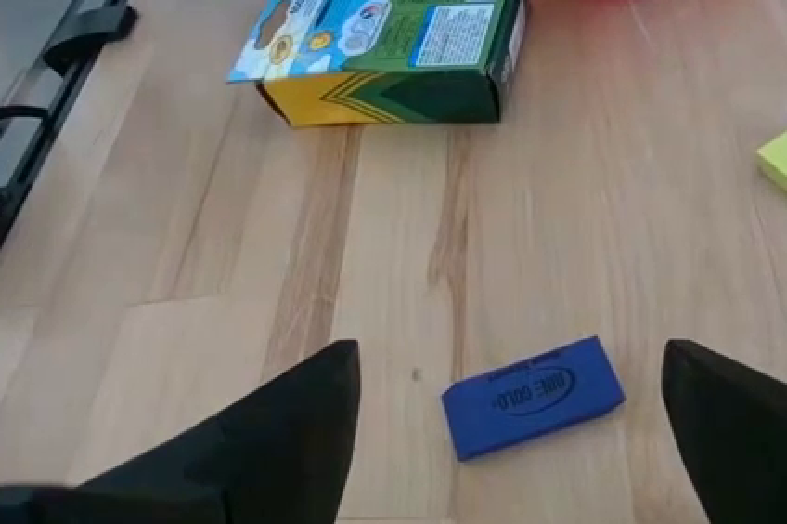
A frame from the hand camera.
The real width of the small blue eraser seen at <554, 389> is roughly 0.8 in.
